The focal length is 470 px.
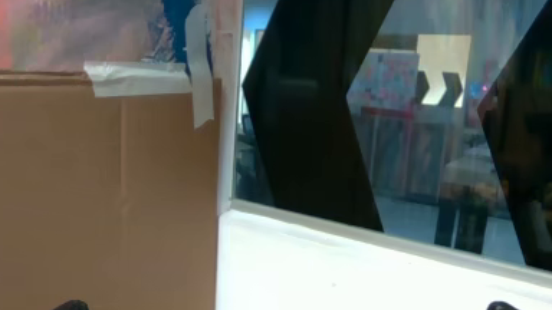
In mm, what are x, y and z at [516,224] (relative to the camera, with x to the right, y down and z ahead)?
(347, 100, 663)

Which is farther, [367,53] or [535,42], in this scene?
[367,53]

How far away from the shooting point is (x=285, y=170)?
0.861 meters

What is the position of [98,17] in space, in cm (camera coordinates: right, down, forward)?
(-23.0, -17.8, 61.0)

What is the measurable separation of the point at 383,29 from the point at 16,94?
52.3cm

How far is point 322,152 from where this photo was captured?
816 mm

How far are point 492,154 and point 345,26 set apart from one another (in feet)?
1.006

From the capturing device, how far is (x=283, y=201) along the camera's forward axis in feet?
2.851

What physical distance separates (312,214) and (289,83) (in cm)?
23.7

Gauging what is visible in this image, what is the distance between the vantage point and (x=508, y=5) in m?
0.641

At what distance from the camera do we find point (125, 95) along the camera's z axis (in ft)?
2.152

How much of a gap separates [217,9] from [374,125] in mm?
333

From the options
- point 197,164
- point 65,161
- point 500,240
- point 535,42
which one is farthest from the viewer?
point 197,164

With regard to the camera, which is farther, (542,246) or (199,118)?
(199,118)

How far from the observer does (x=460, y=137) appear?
0.692m

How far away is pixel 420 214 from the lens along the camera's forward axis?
2.416 feet

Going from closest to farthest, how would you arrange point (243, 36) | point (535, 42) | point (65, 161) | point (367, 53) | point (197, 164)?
1. point (65, 161)
2. point (535, 42)
3. point (367, 53)
4. point (197, 164)
5. point (243, 36)

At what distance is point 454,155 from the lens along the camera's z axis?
70.0 cm

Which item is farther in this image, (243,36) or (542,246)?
(243,36)

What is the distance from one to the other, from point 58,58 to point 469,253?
629mm

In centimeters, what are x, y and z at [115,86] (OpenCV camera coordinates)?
(-21.8, -9.3, 64.0)

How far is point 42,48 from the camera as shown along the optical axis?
1.809 ft

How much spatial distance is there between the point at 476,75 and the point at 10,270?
664mm
